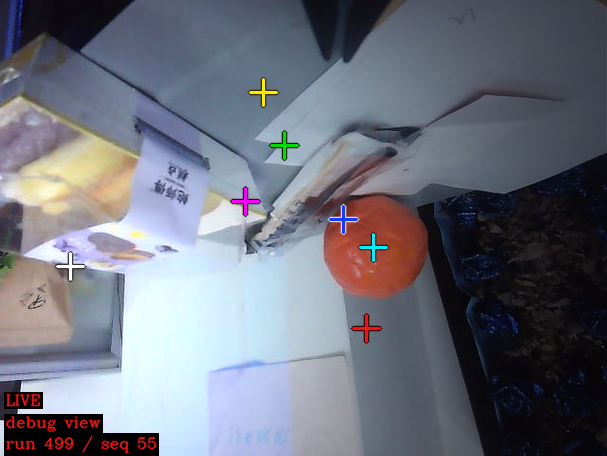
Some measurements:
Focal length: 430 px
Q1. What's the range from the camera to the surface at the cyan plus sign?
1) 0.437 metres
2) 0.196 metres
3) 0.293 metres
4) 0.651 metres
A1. 3)

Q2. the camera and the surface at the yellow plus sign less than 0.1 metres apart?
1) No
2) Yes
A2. 1)

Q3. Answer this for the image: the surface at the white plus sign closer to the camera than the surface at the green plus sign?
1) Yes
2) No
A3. 2)

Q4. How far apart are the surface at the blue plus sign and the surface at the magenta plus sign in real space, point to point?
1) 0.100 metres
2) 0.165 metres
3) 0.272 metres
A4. 1)

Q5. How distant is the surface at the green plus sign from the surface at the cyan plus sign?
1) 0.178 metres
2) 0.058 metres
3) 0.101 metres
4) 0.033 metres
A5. 3)

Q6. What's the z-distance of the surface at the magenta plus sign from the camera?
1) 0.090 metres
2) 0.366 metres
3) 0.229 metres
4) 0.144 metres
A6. 3)

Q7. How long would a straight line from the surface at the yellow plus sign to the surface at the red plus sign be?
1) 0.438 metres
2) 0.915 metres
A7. 1)

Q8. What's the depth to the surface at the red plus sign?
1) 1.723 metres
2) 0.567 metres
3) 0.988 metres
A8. 2)

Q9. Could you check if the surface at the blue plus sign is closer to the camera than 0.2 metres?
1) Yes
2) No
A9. 2)

